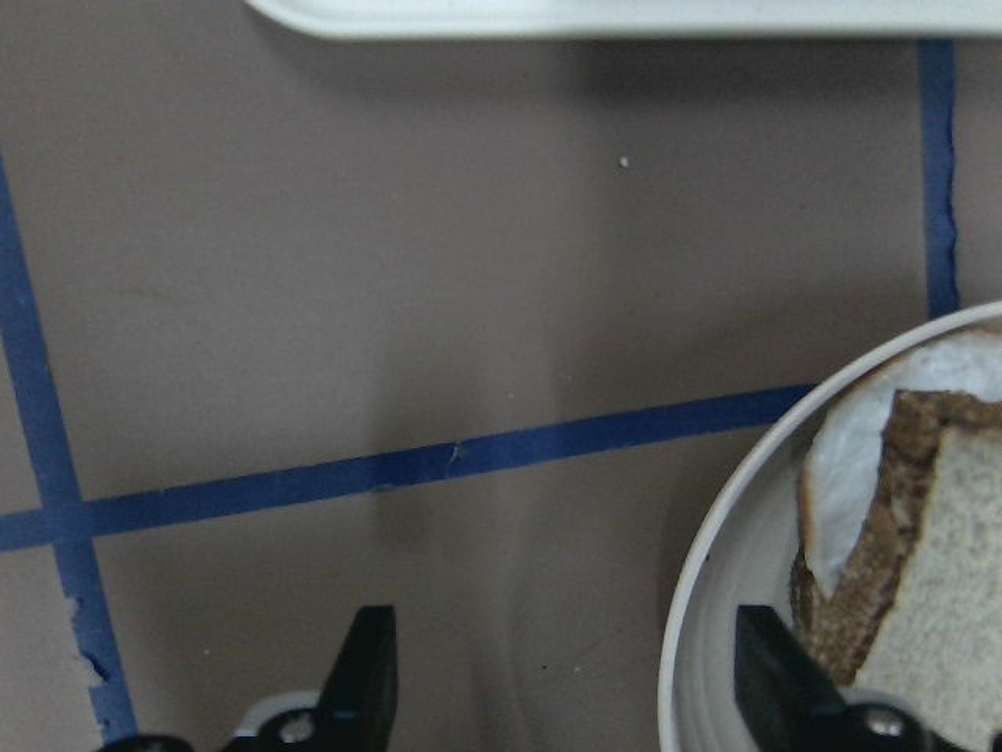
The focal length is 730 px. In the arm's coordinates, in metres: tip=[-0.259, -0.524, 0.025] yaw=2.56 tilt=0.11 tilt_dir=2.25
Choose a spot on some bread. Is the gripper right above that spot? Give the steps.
Bread: at (940, 596)
Where the gripper would land: (536, 568)
Gap right in the picture ≈ 0.081 m
Gap up in the picture ≈ 0.009 m (measured in the arm's xy plane; from this camera angle, the point appears below the landing spot)
Picture right, in the arm's axes = (cos(yaw), sin(yaw)) = (cos(2.56), sin(2.56)) = (-0.836, 0.549)
Picture up, in the arm's axes = (-sin(yaw), cos(yaw)) = (-0.549, -0.836)
Move = gap right × picture right + gap up × picture up = 0.081 × (-0.836, 0.549) + 0.009 × (-0.549, -0.836) = (-0.073, 0.037) m
New position = tip + move = (-0.259, -0.524) + (-0.073, 0.037) = (-0.332, -0.487) m
Distance to move = √((-0.073)² + 0.037²) = 0.082 m
Lined up (within 0.02 m)? 0.082 ≥ 0.02, so no
